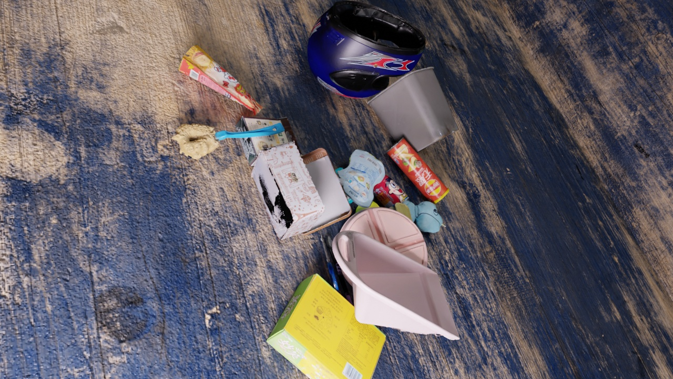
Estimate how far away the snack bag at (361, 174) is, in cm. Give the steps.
Edges: (378, 159), (348, 197)
Actual size across the line of sight ~ 12.1 cm
Size in pixels = sqrt((378 - 348)**2 + (197 - 159)**2) = 48 px
Focal length ~ 480 px
Distance from the camera = focal length * actual size / size in pixels = 480 * 12.1 / 48 = 121.0 cm
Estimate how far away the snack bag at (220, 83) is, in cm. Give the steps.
Edges: (185, 53), (256, 114)
Actual size across the line of sight ~ 21.9 cm
Size in pixels = sqrt((256 - 185)**2 + (114 - 53)**2) = 94 px
Distance from the camera = focal length * actual size / size in pixels = 480 * 21.9 / 94 = 111.8 cm
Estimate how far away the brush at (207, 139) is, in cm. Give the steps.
Edges: (174, 134), (282, 132)
Actual size across the line of sight ~ 23.5 cm
Size in pixels = sqrt((282 - 174)**2 + (134 - 132)**2) = 108 px
Distance from the camera = focal length * actual size / size in pixels = 480 * 23.5 / 108 = 104.4 cm
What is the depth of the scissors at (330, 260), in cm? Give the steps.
Edges: (324, 236), (338, 291)
Actual size across the line of sight ~ 12.5 cm
Size in pixels = sqrt((338 - 324)**2 + (291 - 236)**2) = 57 px
Distance from the camera = focal length * actual size / size in pixels = 480 * 12.5 / 57 = 105.3 cm
